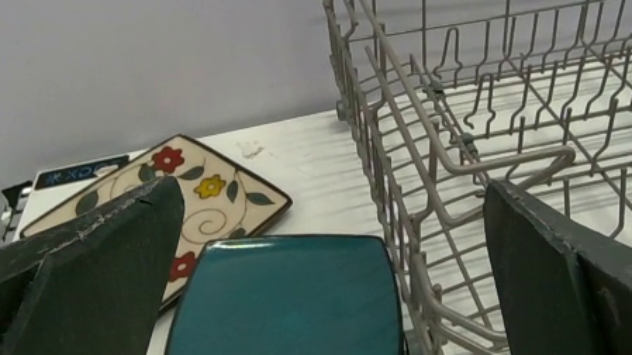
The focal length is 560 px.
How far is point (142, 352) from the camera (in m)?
0.12
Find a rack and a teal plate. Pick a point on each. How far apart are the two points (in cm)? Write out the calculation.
Rack: at (518, 71), depth: about 72.5 cm
Teal plate: at (283, 343), depth: about 43.8 cm
Gap across the image: about 36.8 cm
Depth gap = 72.5 - 43.8 = 28.7 cm
Total distance = sqrt(gap across the image^2 + depth gap^2) = sqrt(36.8^2 + 28.7^2) = 46.7 cm
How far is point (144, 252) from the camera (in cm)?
12.5
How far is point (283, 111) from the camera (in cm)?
72.5
